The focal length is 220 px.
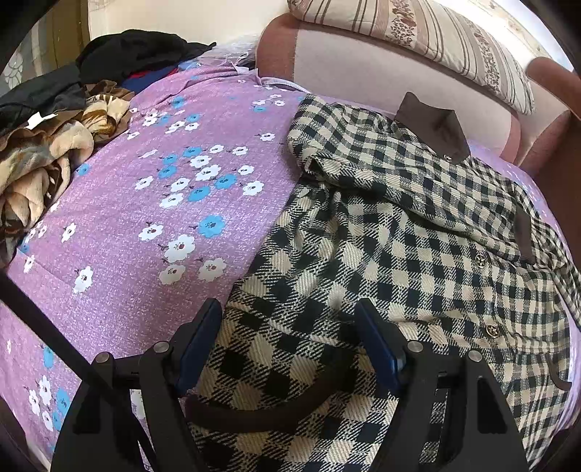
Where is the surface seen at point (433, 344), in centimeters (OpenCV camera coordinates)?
(8.9, 6.3, 10.6)

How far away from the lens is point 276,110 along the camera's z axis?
0.31 m

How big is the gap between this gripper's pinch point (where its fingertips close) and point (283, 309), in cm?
1.2

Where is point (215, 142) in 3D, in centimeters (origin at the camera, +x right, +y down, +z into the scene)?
(-8.9, -12.1, 24.3)

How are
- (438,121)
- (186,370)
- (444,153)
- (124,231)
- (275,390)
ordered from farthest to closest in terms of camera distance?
(438,121), (444,153), (124,231), (275,390), (186,370)

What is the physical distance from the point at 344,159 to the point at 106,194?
0.25 metres

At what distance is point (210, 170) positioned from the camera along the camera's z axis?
0.21 m

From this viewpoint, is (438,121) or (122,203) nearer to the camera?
(122,203)

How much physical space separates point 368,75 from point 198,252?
1.572 feet

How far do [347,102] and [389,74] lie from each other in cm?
12.9

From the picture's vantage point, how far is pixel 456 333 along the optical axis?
114 millimetres

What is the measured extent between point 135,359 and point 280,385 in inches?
2.64

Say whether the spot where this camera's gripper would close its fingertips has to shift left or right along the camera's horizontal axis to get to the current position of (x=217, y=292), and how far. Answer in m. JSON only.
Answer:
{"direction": "left", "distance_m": 0.047}

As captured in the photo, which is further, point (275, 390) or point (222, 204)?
point (222, 204)

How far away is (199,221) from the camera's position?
0.566 feet

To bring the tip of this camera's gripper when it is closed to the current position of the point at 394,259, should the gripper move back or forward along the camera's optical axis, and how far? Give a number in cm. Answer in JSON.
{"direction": "forward", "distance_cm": 2.9}

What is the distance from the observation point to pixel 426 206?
0.543ft

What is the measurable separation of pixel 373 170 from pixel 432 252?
0.09 m

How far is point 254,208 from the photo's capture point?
0.18 metres

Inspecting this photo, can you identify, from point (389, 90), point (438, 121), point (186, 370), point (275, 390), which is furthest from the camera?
point (389, 90)

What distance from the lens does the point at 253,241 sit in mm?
166

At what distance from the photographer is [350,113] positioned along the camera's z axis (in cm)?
27.5

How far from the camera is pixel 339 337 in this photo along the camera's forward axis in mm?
107

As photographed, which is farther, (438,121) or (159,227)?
(438,121)

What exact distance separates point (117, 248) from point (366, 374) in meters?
0.20

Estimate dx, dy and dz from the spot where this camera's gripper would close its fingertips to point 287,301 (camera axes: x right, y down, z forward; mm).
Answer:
(-1, -1, -8)

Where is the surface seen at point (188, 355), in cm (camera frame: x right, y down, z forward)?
(-3.7, 4.2, 6.9)
